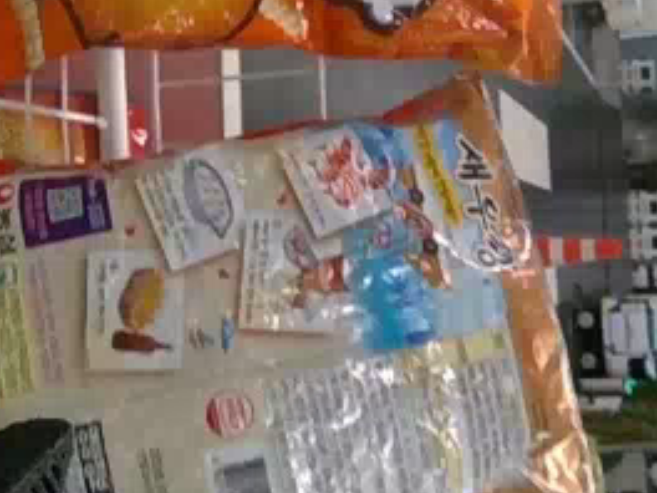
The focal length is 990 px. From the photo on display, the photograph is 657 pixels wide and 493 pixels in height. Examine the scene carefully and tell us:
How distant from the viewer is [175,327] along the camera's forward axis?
33.2 centimetres

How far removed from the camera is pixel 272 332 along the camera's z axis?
1.098 feet

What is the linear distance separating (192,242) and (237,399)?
0.177ft

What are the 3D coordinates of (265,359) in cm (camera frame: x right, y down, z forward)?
(-2.0, 3.7, 33.3)

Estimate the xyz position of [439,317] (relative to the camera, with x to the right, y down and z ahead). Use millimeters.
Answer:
(39, 24, 342)

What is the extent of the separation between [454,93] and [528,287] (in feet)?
0.260

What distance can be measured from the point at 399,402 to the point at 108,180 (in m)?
0.123

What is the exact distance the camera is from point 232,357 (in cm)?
33.2

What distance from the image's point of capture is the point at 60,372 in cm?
33.2

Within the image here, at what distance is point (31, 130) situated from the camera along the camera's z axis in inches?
15.88

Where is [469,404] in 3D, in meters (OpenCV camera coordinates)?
(0.049, 0.055, 0.341)

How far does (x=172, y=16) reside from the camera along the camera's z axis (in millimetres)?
344

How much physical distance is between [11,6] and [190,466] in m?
0.167

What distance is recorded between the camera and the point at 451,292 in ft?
1.128

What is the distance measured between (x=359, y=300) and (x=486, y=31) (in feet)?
0.372

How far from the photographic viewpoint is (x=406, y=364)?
1.111 feet

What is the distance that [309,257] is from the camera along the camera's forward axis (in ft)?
1.112
